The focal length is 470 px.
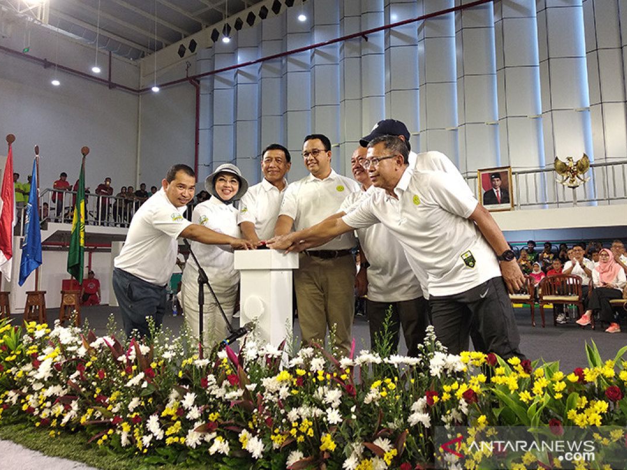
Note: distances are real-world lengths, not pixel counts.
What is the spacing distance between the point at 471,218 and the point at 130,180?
49.4 ft

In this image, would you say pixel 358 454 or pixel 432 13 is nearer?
pixel 358 454

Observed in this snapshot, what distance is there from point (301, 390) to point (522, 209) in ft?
32.3

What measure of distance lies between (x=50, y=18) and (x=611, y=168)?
1492 cm

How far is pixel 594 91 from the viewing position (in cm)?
979

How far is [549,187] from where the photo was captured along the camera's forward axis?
32.7 ft

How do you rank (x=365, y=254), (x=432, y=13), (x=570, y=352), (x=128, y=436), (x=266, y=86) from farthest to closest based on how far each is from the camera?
(x=266, y=86) > (x=432, y=13) > (x=570, y=352) > (x=365, y=254) > (x=128, y=436)

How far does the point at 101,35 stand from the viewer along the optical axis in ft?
47.8

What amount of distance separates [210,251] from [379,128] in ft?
3.91

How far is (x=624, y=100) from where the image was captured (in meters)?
9.50

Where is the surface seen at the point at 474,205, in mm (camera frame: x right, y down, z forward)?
(645, -116, 1843)

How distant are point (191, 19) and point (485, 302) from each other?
1540 centimetres

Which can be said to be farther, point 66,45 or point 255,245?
point 66,45

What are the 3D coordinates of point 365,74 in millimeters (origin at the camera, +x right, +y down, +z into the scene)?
(1379, -4228, 12197)

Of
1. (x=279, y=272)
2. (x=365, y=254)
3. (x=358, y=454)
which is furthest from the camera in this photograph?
(x=365, y=254)

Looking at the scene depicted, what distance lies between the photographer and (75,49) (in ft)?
47.0

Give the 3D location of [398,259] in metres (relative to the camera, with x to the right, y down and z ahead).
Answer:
(0.43, 0.12, 2.33)

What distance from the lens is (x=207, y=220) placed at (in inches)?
108

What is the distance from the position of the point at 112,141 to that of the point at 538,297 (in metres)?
13.3

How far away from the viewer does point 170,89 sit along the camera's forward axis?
610 inches

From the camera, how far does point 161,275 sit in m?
2.71

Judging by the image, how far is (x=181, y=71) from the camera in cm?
1541

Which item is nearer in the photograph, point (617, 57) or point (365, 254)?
point (365, 254)
